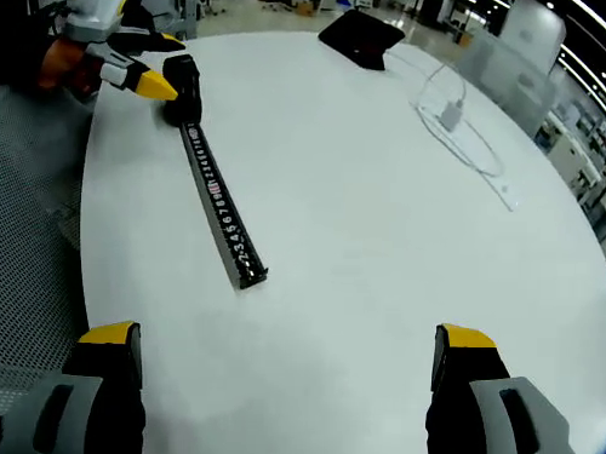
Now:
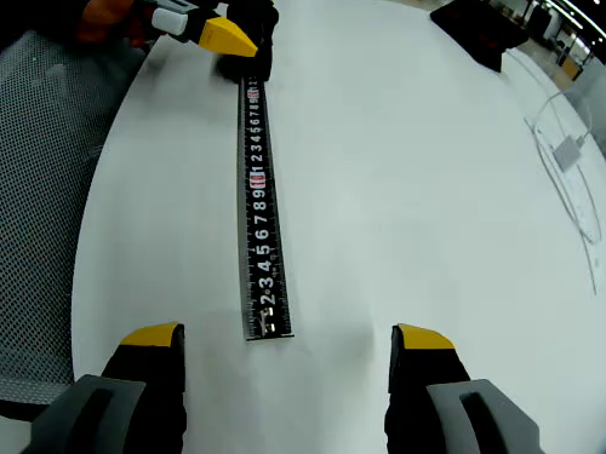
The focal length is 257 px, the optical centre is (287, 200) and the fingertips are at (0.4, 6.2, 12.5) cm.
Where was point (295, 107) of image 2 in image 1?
[226, 136]
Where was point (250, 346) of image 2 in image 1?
[241, 295]
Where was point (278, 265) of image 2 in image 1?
[245, 238]
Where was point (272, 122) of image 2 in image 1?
[213, 149]
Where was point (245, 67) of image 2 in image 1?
[183, 112]
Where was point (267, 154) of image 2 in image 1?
[215, 171]
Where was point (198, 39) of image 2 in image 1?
[134, 88]
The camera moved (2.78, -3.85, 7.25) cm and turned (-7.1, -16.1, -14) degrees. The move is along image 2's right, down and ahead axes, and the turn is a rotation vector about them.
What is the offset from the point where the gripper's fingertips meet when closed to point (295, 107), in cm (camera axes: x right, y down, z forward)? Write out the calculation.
In image 1: (226, 136)
Lens distortion: too large to triangulate
Depth by eye ~ 22.1 cm
Right of the camera ~ 0.7 cm
Down from the camera ~ -8.4 cm
From the fingertips = (right, down, depth) - fingertips = (0.7, -8.4, 22.1) - (0.4, 6.2, 12.5) = (0.3, -14.6, 9.6) cm
Between the fingers? no
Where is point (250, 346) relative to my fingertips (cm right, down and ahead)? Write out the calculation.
In image 1: (241, 295)
Lens distortion: too large to triangulate
Depth by eye ~ 13.3 cm
Right of the camera ~ -2.2 cm
Down from the camera ~ 8.7 cm
From the fingertips = (right, down, depth) - fingertips = (-2.2, 8.7, 13.3) - (0.4, 6.2, 12.5) = (-2.6, 2.5, 0.8) cm
Between the fingers? no
